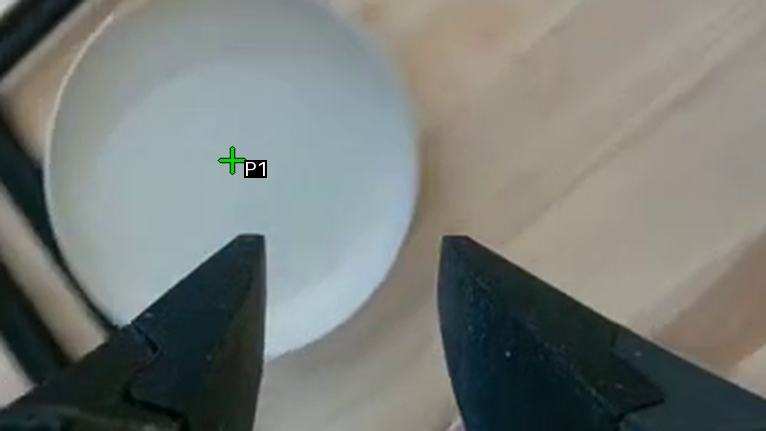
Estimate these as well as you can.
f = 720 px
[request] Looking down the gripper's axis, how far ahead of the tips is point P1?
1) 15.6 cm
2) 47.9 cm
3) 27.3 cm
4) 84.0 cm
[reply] 3
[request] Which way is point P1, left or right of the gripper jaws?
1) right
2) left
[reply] 2
